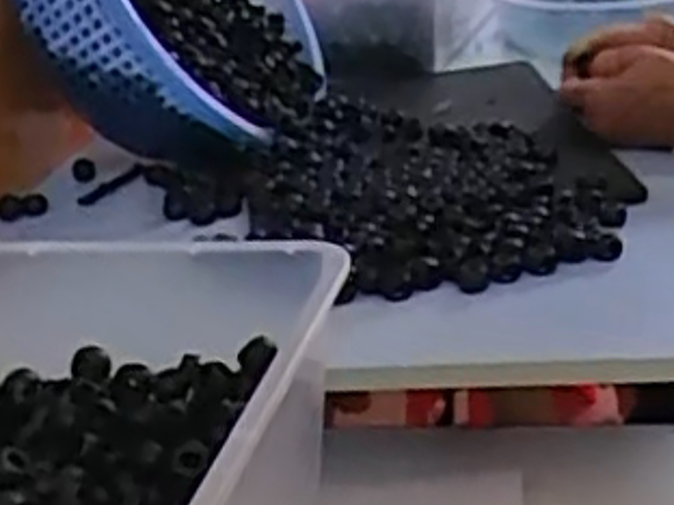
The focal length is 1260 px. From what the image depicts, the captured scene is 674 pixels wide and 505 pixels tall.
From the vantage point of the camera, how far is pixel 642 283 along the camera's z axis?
0.676m

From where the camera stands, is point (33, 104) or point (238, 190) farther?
point (33, 104)

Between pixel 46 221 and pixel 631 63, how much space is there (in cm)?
42.5

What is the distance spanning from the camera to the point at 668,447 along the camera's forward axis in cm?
63.6

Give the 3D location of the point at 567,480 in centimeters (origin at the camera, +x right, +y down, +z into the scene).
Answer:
(11.4, 11.3, 62.1)

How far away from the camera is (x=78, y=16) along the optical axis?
2.735ft

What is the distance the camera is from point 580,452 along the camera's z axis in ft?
2.118

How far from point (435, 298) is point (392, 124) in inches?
12.15

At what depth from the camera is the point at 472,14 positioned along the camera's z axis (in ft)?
4.056

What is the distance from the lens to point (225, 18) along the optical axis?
1060mm

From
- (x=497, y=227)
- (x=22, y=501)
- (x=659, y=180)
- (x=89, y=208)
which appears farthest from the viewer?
(x=89, y=208)

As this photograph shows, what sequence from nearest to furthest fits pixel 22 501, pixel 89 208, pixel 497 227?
1. pixel 22 501
2. pixel 497 227
3. pixel 89 208

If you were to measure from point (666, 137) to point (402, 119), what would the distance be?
211 millimetres

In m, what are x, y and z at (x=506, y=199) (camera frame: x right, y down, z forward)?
(0.106, -0.033, 0.776)

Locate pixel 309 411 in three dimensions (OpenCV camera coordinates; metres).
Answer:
(-0.013, 0.077, 0.622)

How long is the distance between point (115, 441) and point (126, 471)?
0.055 feet

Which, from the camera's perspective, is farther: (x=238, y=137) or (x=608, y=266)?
(x=238, y=137)

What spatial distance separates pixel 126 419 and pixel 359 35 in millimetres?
660

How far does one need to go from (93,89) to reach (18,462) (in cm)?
38.2

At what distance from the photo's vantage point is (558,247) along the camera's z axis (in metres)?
0.705

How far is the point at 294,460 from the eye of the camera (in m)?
0.608

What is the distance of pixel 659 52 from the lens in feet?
2.808

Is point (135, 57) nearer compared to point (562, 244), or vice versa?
point (562, 244)
